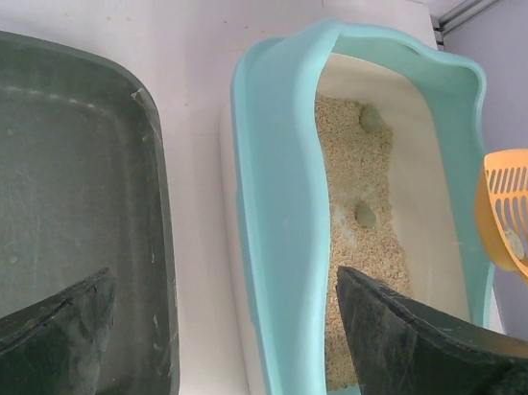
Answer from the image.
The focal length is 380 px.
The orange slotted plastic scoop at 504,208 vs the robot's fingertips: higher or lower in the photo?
In the photo, the orange slotted plastic scoop at 504,208 appears higher than the robot's fingertips.

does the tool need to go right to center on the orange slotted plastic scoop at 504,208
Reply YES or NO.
YES

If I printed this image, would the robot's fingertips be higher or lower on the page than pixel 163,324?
The robot's fingertips are higher in the image.

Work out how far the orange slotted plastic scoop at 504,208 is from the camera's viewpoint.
That's 303 millimetres.

